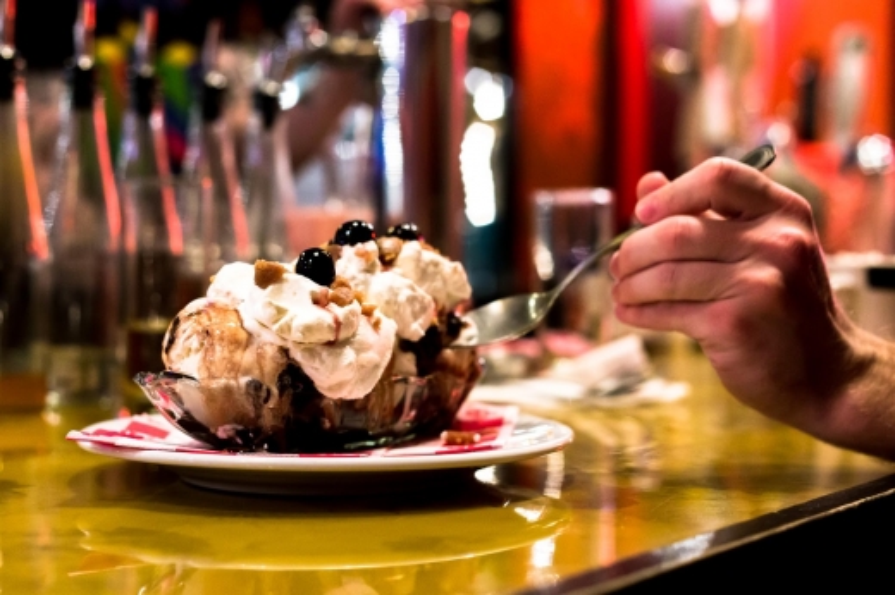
Which is farther out, the napkin at x=591, y=380 or the glass dessert bowl at x=314, y=417? Answer: The napkin.
Roughly how long would you say the white ceramic plate is (inches)? Answer: 8.1 inches.
Please estimate the real-world length of the drinking glass at x=572, y=246, taking its longest visible dimension. I need it in inches. Answer: 4.1 inches.
Can you tell how far the drinking glass at x=572, y=246 is from the camera (inches)? Answer: 48.9 inches.
